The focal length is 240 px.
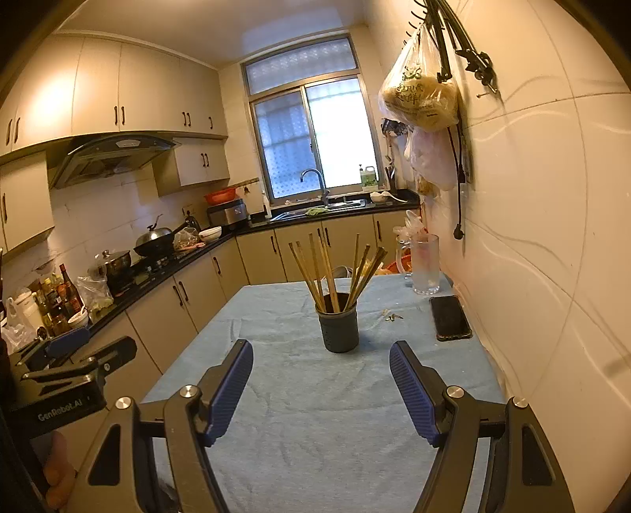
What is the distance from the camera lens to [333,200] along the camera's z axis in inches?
81.51

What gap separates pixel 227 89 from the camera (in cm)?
179.7

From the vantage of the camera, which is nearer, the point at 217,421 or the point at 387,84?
the point at 217,421

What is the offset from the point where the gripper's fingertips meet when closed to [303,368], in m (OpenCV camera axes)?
(-0.033, 0.139, 0.324)

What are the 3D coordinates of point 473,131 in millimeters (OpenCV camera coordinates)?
(418, -399, 470)

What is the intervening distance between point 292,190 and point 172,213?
1179 mm

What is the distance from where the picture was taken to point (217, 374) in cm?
9.2

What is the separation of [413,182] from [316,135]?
104.0 centimetres

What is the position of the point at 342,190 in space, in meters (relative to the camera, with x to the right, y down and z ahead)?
(0.214, -0.819, 2.154)

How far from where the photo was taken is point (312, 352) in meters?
0.494

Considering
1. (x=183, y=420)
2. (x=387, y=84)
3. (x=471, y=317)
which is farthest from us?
(x=471, y=317)

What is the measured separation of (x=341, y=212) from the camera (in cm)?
163.0

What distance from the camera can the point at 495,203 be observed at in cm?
46.8

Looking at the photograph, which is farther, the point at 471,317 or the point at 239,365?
the point at 471,317

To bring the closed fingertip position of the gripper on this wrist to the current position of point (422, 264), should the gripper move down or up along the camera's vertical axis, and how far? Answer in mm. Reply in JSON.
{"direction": "up", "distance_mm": 72}

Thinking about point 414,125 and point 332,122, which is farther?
point 332,122

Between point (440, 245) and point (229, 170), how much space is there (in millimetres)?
2087

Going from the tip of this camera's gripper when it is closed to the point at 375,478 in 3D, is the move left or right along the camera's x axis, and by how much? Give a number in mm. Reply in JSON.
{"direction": "right", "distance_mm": 70}

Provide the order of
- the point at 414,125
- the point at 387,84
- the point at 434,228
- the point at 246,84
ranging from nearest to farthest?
1. the point at 387,84
2. the point at 414,125
3. the point at 434,228
4. the point at 246,84

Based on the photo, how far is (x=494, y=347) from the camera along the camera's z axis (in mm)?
531

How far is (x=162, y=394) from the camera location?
40.6 centimetres

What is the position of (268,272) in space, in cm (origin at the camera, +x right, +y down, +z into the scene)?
(-41.7, -5.5, 195.3)

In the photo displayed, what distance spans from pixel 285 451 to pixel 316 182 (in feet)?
7.425

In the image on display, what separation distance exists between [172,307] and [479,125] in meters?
1.552

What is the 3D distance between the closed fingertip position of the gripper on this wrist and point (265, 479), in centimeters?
27.3

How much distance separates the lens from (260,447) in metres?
0.296

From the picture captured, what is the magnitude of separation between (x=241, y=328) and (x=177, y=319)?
846 mm
